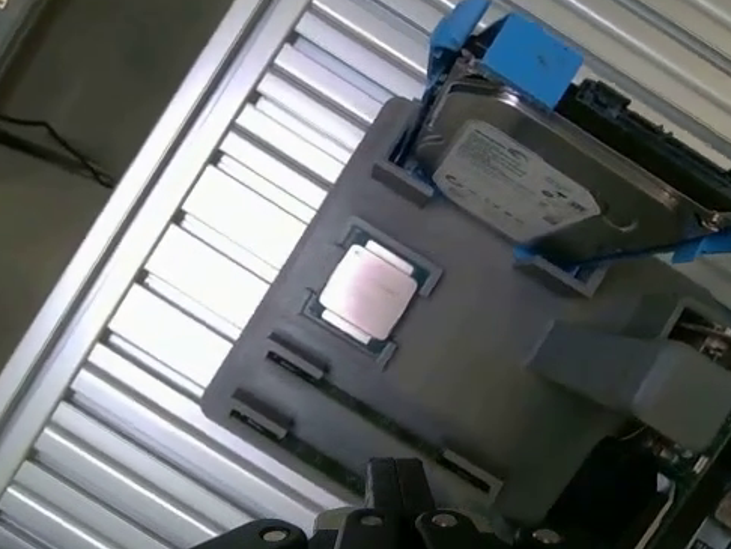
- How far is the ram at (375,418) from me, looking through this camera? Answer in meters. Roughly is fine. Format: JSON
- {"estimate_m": 0.32}
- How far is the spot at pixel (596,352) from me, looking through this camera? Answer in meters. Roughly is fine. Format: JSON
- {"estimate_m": 0.25}
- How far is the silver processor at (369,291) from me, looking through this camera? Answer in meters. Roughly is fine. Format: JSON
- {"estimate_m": 0.31}
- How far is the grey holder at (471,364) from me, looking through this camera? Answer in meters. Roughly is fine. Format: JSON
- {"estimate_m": 0.33}
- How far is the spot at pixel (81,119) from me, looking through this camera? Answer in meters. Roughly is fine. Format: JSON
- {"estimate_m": 1.15}
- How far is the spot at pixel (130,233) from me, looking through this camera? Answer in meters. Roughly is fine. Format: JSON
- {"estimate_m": 0.34}
